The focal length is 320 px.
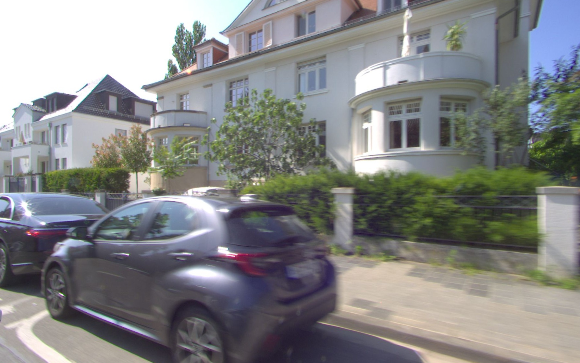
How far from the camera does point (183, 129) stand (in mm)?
18929

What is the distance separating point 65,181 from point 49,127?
21119 mm

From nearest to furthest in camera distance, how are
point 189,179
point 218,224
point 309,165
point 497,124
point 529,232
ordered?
point 218,224 < point 529,232 < point 497,124 < point 309,165 < point 189,179

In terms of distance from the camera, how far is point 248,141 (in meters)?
14.1

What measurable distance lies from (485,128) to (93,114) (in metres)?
31.1

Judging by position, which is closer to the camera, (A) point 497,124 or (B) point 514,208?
(B) point 514,208

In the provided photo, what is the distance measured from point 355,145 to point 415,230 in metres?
8.39

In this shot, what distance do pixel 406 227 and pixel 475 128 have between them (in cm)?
711

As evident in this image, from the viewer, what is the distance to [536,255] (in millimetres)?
5209

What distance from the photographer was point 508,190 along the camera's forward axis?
562 centimetres

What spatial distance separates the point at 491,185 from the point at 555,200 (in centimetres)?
93

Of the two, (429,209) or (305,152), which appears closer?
(429,209)

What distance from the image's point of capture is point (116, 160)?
58.5ft

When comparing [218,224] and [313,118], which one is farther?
[313,118]

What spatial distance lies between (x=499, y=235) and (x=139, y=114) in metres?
35.5

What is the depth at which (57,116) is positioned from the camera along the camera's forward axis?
29.7m

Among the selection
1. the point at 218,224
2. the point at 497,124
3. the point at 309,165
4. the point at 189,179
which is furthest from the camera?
the point at 189,179

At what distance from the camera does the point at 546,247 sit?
510 cm

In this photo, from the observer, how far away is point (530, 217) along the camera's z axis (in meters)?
5.53

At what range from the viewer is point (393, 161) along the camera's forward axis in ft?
38.2

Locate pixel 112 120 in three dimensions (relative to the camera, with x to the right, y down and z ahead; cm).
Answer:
(-1703, -564, 3031)

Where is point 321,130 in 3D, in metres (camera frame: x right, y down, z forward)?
(1.44, -2.26, 14.81)

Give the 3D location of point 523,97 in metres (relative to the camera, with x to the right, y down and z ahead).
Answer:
(6.33, -2.19, 8.82)
